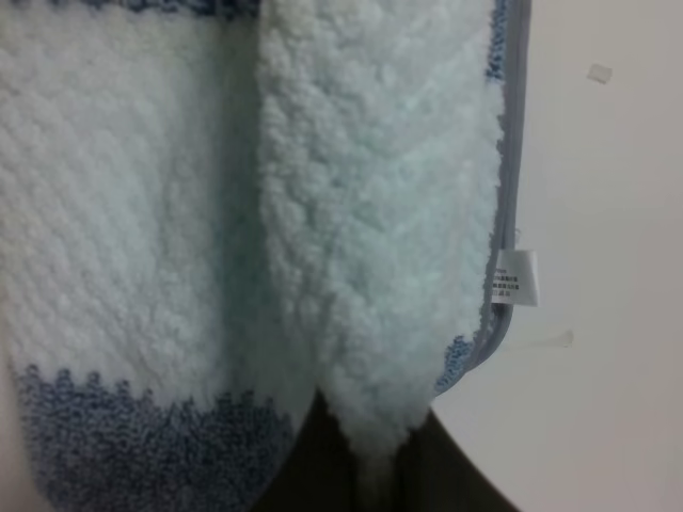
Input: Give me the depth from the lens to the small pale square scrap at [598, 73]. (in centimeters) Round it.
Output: 24
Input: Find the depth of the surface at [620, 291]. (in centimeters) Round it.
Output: 28
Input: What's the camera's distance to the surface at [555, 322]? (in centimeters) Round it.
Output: 27
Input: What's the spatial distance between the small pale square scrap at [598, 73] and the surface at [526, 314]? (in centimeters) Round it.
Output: 10
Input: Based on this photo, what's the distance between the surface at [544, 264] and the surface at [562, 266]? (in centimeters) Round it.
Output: 1
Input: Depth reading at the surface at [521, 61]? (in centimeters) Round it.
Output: 23
